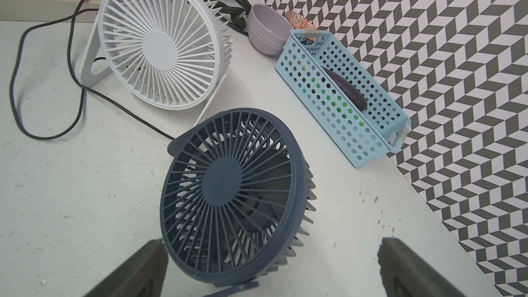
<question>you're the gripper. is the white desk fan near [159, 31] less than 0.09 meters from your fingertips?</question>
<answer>No</answer>
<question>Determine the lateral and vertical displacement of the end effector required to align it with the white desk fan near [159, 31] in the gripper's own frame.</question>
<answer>Left: 0.103 meters, up: 0.061 meters</answer>
